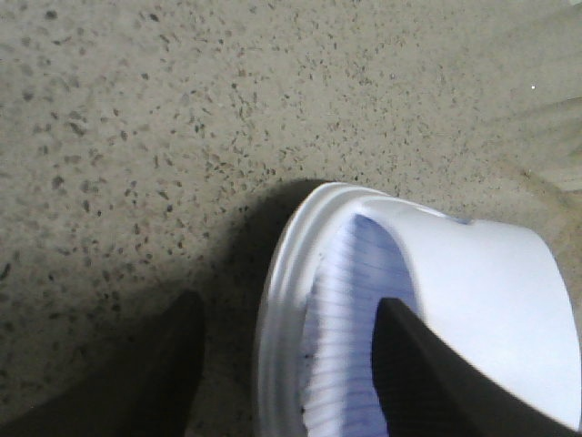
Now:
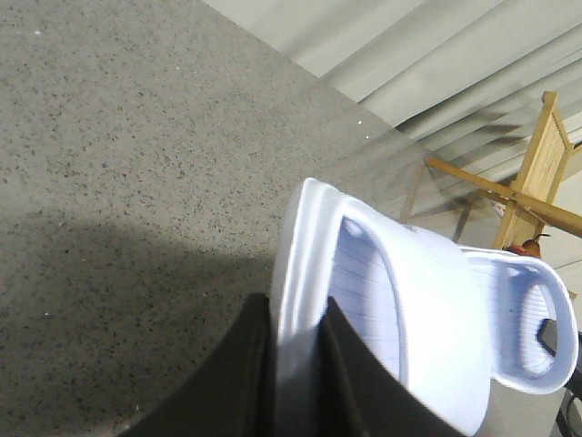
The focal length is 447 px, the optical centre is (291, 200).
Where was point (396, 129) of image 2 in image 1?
out of view
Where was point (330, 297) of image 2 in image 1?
moved
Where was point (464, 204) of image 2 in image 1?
out of view
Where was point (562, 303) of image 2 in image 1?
out of view
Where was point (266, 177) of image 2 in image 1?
[521, 121]
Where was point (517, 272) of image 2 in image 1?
out of view
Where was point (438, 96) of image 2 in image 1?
out of view
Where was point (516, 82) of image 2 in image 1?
out of view
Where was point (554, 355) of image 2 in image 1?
out of view
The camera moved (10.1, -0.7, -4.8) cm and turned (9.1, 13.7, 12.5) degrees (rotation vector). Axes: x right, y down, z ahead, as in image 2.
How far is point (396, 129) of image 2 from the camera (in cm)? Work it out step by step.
Same point in image 1: out of view, so can't triangulate
Depth ≈ 90.4 cm
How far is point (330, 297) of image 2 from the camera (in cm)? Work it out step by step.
Same point in image 1: it moved, so can't triangulate
Depth ≈ 11.2 cm
